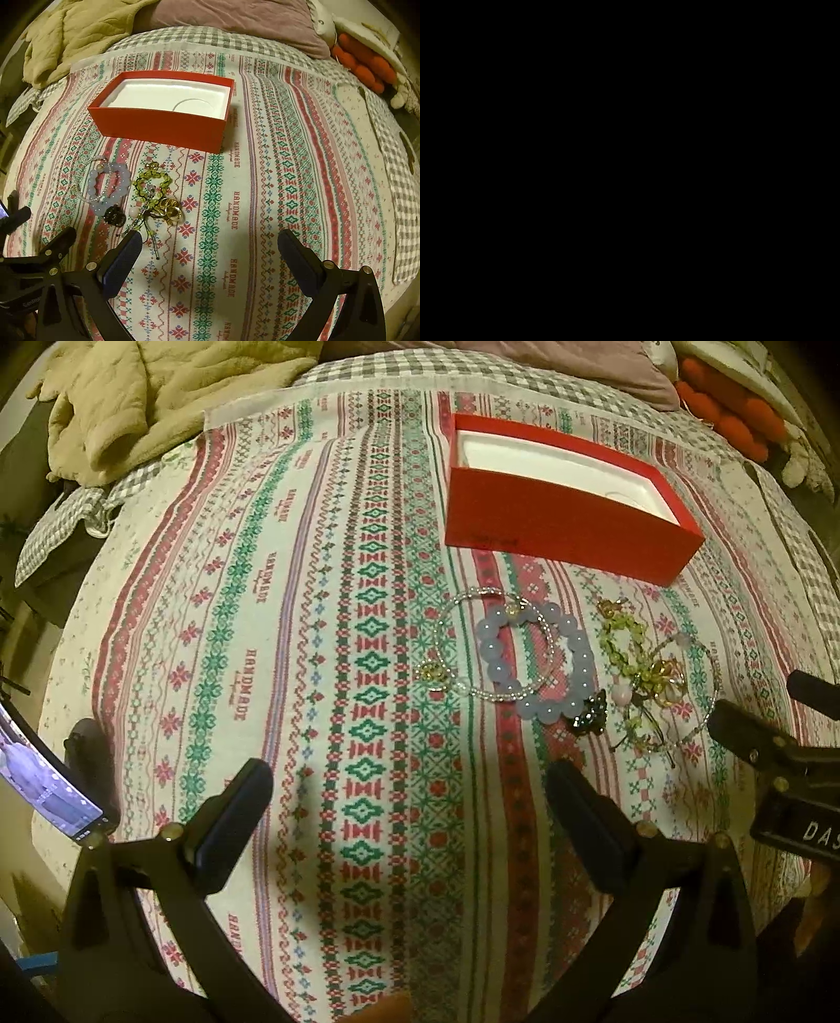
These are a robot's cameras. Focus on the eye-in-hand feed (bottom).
Input: Depth-wise, the open red box @ [557, 522] or the dark brooch @ [590, 714]: which comes first?
Output: The dark brooch
Input: What's the z-distance of the spot at [476, 602] from the camera? Roughly is fine.
Output: 7 in
Input: How far away does the spot at [608, 499] sit from the point where this was shot? Roughly is fine.
Output: 5 in
Input: How far is the spot at [153, 698] from where the picture was taken? Roughly is fine.
Output: 6 in
